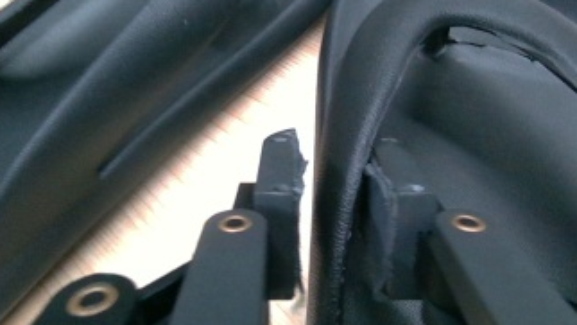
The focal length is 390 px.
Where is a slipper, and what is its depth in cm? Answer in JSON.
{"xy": [68, 94], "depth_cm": 12.0}
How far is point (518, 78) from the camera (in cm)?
14.8
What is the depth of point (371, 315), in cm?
9.8
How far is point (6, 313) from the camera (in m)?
0.142
